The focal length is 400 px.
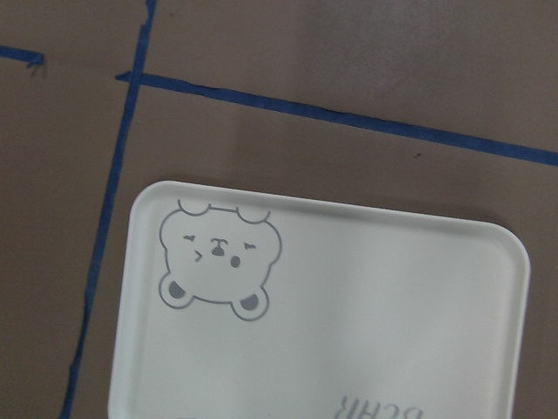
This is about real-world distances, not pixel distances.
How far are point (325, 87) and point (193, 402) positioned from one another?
279 mm

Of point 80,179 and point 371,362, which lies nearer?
point 371,362

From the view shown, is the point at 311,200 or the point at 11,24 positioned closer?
the point at 311,200

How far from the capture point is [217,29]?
1.101ft

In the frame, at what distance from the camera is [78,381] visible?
0.348 metres

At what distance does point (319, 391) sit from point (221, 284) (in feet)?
0.381

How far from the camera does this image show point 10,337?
356 mm

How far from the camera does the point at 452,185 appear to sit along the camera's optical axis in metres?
0.311

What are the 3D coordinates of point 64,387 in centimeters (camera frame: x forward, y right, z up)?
(34.9, -18.8, -15.6)

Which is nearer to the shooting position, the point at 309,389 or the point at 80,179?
the point at 309,389

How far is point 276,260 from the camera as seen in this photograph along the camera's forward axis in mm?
326

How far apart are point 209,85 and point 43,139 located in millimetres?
156

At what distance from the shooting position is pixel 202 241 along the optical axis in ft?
1.093

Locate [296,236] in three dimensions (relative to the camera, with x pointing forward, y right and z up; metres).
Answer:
(0.324, 0.013, -0.023)

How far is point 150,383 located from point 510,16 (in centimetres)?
41.1

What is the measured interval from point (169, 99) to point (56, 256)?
0.168 m

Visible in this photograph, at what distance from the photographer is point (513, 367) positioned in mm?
300

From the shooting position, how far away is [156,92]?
1.120 ft

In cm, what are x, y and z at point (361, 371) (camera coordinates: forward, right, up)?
(31.7, 6.4, -12.8)

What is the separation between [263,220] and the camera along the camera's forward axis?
0.327 meters

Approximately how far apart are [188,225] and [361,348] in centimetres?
17.0
